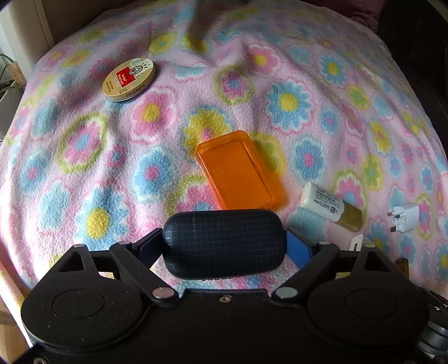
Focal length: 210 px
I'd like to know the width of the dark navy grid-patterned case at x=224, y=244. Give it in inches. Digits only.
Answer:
1.7
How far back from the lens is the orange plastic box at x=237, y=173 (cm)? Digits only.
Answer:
19.8
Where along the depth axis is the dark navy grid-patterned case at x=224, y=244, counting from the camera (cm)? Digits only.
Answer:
12.2
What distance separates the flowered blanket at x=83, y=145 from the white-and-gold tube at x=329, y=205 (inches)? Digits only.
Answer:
11.0
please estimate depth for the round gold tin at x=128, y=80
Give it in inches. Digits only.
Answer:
8.4
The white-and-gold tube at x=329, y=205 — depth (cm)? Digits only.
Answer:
20.0
